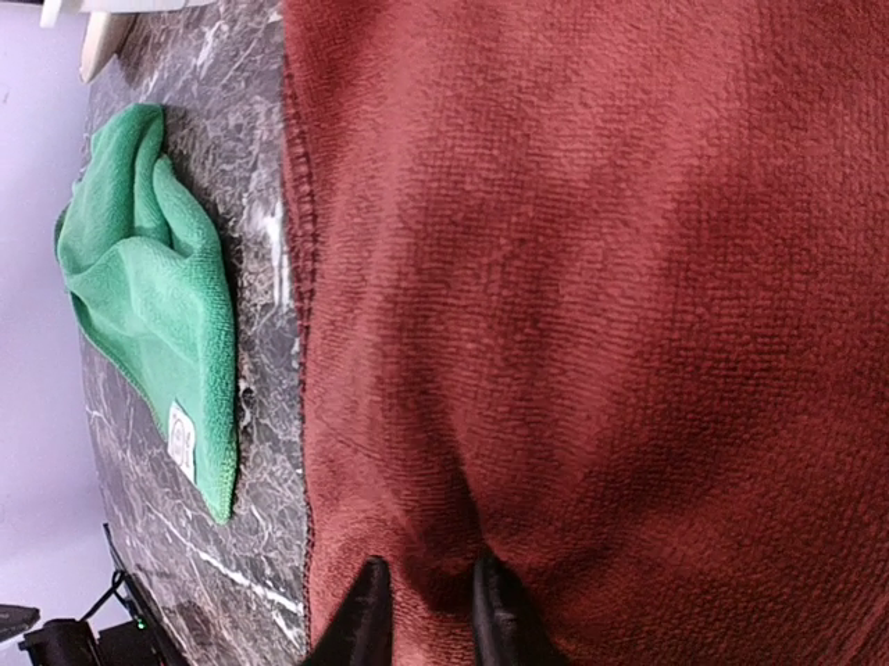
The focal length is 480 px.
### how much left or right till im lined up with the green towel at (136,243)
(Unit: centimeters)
13.3cm left

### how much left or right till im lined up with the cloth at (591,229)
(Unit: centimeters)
2.3cm right

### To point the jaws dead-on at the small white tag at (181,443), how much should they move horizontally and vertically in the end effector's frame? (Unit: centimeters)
12.1cm left; 4.7cm down

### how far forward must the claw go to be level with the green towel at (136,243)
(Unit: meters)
0.119m

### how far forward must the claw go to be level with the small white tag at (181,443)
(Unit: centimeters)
9.8cm

